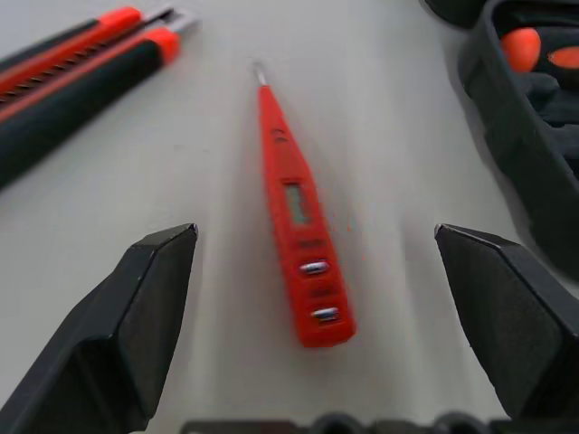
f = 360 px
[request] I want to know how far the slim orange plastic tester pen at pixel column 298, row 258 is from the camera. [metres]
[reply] It's roughly 0.111 m from the lens.
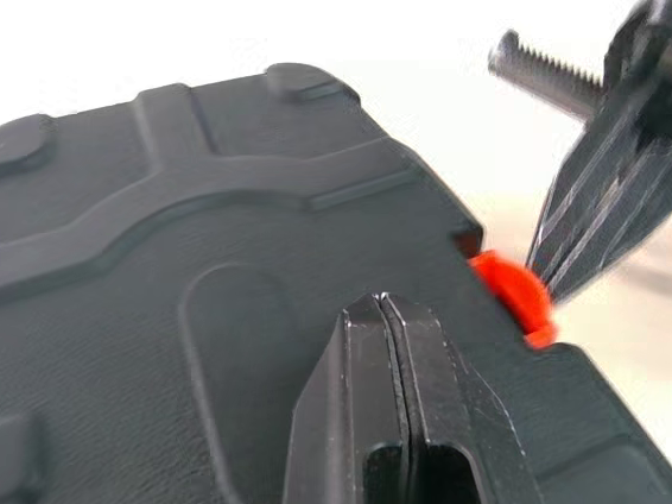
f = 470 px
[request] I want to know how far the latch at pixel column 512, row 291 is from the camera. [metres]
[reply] It's roughly 0.116 m from the lens.
